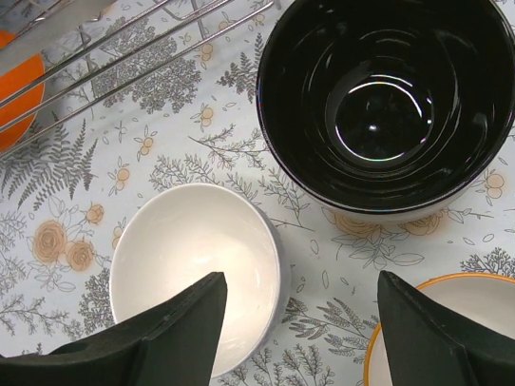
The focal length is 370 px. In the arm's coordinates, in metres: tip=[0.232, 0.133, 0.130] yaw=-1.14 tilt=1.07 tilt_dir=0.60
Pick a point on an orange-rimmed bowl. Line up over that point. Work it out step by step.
Orange-rimmed bowl: pixel (501, 303)
Going straight down, the gripper lands at: (351, 287)
Error right in the image ≈ 0.087 m
Error up in the image ≈ -0.010 m
Image right, in the arm's axes = (cos(yaw), sin(yaw)) = (cos(-1.14), sin(-1.14)) = (0.418, -0.909)
Image up, in the arm's axes = (-sin(yaw), cos(yaw)) = (0.909, 0.418)
Move = error right · image right + error up · image up = 0.087 · (0.418, -0.909) + (-0.010) · (0.909, 0.418) = (0.027, -0.083) m
Goal = tip + move = (0.232, 0.133) + (0.027, -0.083) = (0.259, 0.050) m
Length of the move = √(0.027² + (-0.083)²) = 0.087 m
Lined up to begin with (within 0.02 m)? 0.087 ≥ 0.02, so no
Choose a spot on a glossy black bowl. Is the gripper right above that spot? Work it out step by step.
Glossy black bowl: pixel (390, 97)
Going straight down, the gripper lands at: (351, 287)
Error right in the image ≈ 0.035 m
Error up in the image ≈ 0.100 m
Image right, in the arm's axes = (cos(yaw), sin(yaw)) = (cos(-1.14), sin(-1.14)) = (0.418, -0.909)
Image up, in the arm's axes = (-sin(yaw), cos(yaw)) = (0.909, 0.418)
Move = error right · image right + error up · image up = 0.035 · (0.418, -0.909) + 0.100 · (0.909, 0.418) = (0.106, 0.010) m
Goal = tip + move = (0.232, 0.133) + (0.106, 0.010) = (0.338, 0.143) m
Length of the move = √(0.106² + 0.010²) = 0.106 m
Lined up (within 0.02 m)? 0.106 ≥ 0.02, so no
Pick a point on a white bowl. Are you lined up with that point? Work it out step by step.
White bowl: pixel (195, 230)
Going straight down, the gripper lands at: (351, 287)
Error right in the image ≈ -0.107 m
Error up in the image ≈ 0.040 m
Image right, in the arm's axes = (cos(yaw), sin(yaw)) = (cos(-1.14), sin(-1.14)) = (0.418, -0.909)
Image up, in the arm's axes = (-sin(yaw), cos(yaw)) = (0.909, 0.418)
Move = error right · image right + error up · image up = -0.107 · (0.418, -0.909) + 0.040 · (0.909, 0.418) = (-0.008, 0.114) m
Goal = tip + move = (0.232, 0.133) + (-0.008, 0.114) = (0.224, 0.247) m
Length of the move = √((-0.008)² + 0.114²) = 0.114 m
Lined up (within 0.02 m)? 0.114 ≥ 0.02, so no
